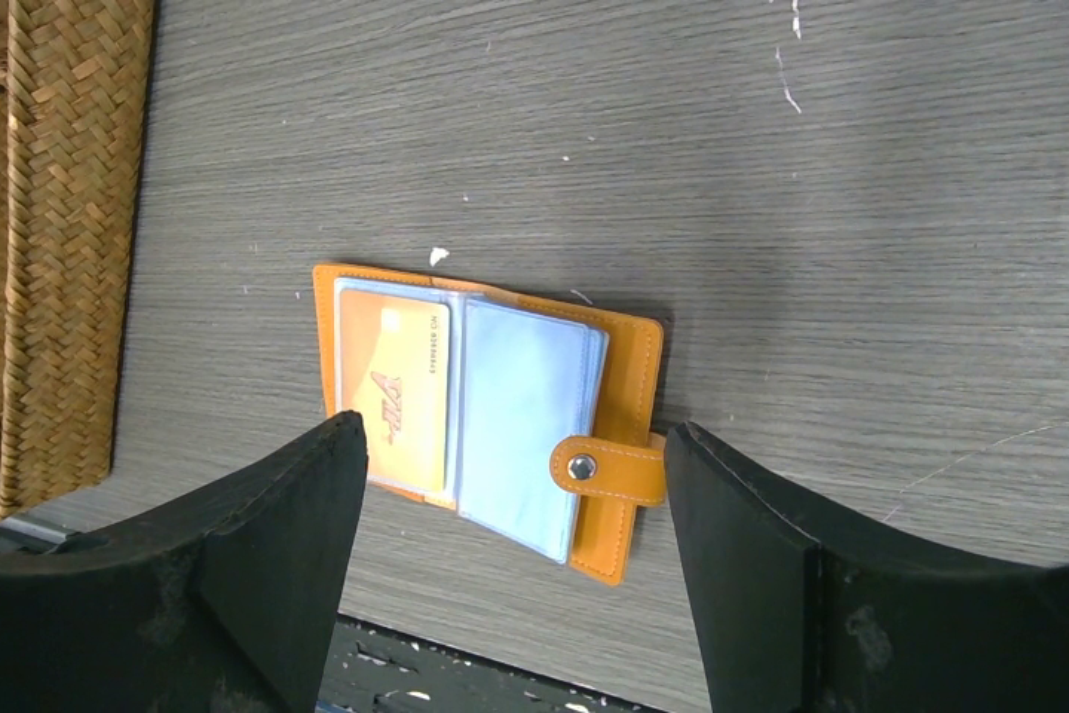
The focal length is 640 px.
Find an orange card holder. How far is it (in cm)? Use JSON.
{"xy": [609, 461], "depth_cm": 21.7}
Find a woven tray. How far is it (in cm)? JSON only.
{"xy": [23, 70], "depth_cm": 26.8}
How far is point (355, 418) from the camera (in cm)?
14.1
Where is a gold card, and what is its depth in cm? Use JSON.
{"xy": [395, 327], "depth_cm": 27.2}
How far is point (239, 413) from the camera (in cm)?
34.5
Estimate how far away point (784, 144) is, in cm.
20.3
